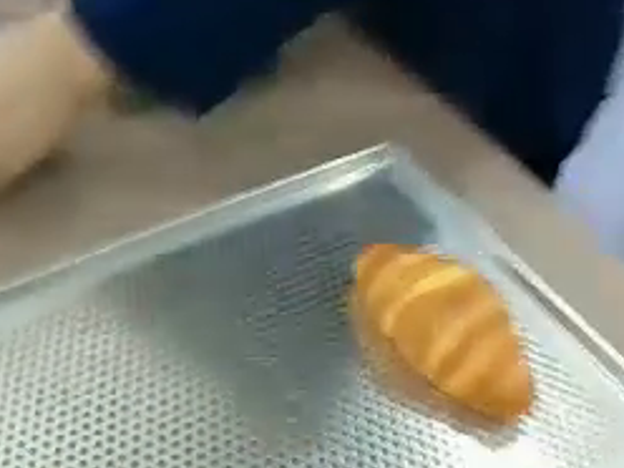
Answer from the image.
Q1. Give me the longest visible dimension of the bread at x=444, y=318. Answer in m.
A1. Around 0.136 m.

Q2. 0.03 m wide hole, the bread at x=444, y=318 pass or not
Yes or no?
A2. No.

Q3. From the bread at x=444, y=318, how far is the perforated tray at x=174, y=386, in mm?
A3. Around 156 mm.

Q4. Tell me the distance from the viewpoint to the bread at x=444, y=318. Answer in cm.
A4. Around 50.6 cm.

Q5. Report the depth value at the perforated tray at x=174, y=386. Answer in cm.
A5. Around 50.5 cm.

